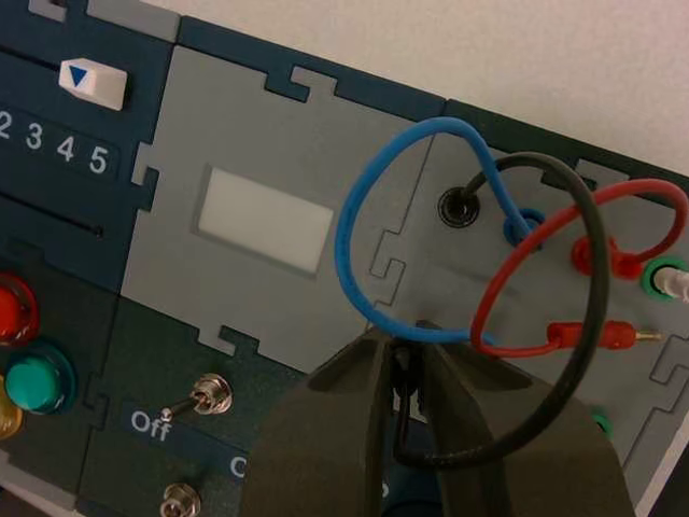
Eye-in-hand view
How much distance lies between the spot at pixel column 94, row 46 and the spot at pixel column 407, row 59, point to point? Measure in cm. 13.6 centimetres.
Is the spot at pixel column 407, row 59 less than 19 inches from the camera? Yes.
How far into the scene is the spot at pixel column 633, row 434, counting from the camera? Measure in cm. 14.5 centimetres.
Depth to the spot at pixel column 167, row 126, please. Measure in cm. 17.1 centimetres.
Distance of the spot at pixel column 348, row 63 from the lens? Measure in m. 0.237 metres.
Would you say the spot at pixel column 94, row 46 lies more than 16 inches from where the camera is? No.
